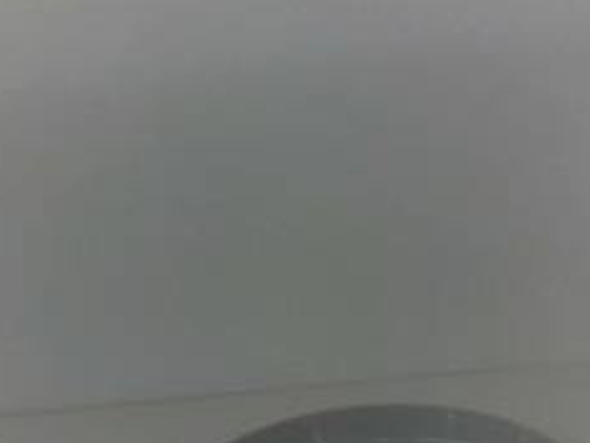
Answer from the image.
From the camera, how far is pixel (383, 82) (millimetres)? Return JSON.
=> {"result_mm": 604}
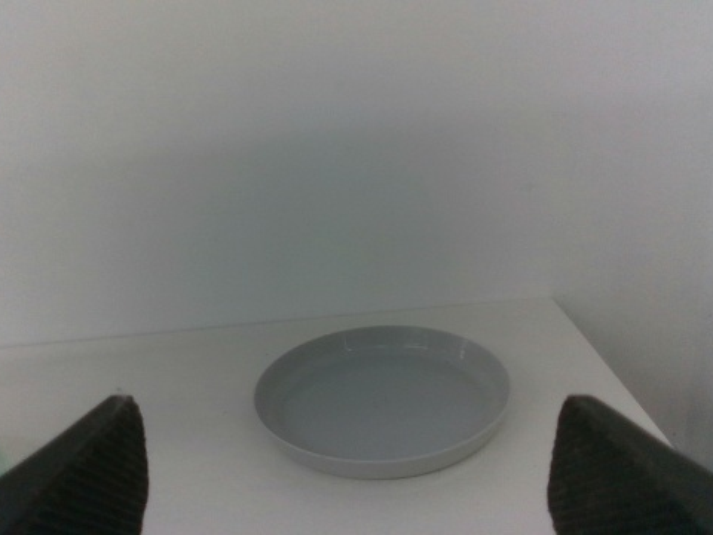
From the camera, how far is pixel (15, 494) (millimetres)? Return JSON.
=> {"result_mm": 80}
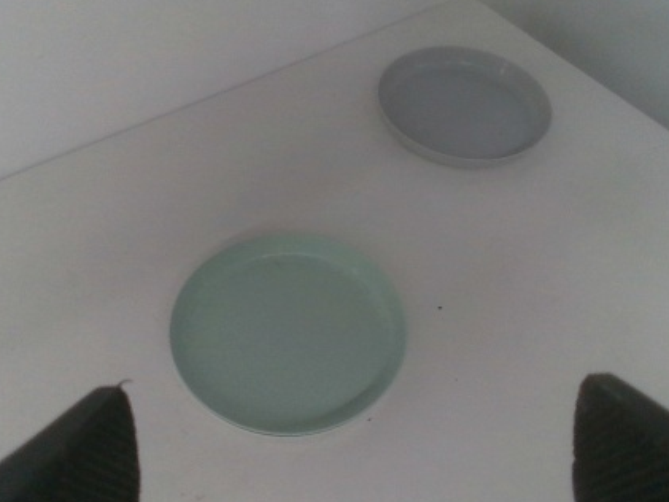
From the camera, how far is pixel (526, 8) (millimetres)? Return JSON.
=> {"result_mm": 1018}
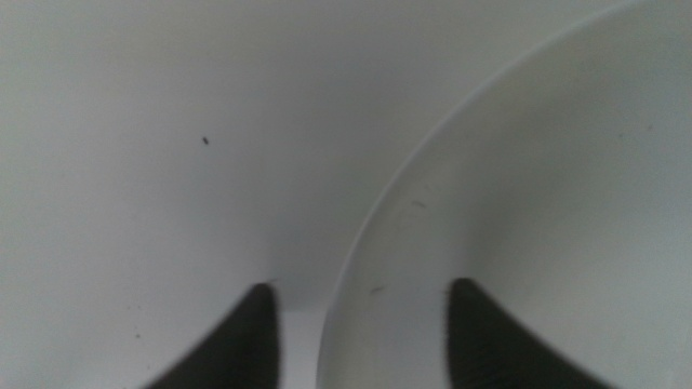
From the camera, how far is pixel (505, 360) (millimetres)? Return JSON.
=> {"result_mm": 81}
